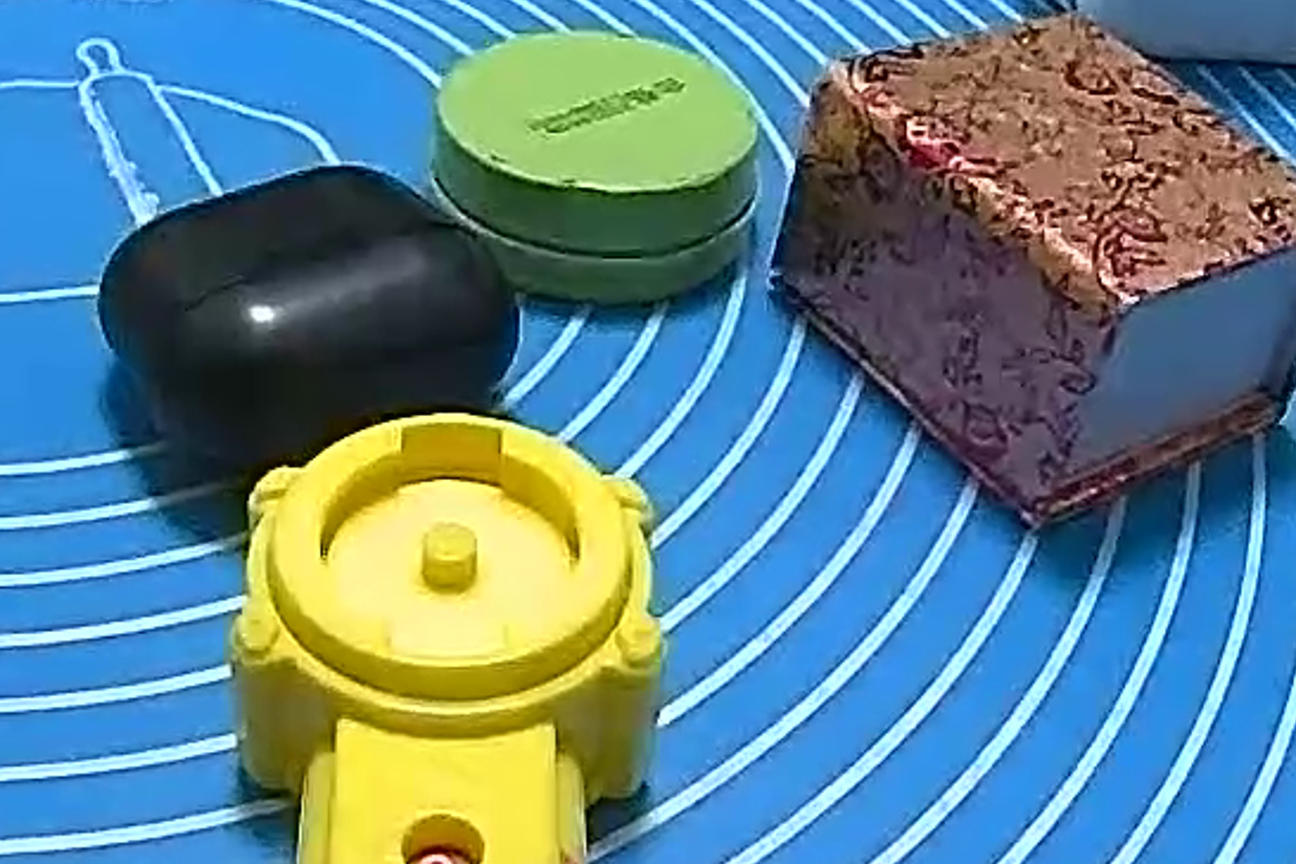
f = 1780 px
- farther from camera: the patterned box @ (1059, 259) or the yellow toy @ (442, 770)? Answer in a sentence.
- The patterned box is farther.
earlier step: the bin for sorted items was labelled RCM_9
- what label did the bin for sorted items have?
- RCM_9
- What's the actual width across the green round tin @ (596, 169)? Report lengths in centimeters. Tell me briefly.
- 4.7 cm or so.
- From this vantage point, how far off is the green round tin @ (596, 169)? Report lengths in centimeters. Answer in a sentence.
- The camera is 24.4 cm from the green round tin @ (596, 169).
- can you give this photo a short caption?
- small colourful objects on a blue lined mat
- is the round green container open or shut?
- it looks shut.
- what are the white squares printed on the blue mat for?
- they're curved lines, not squares
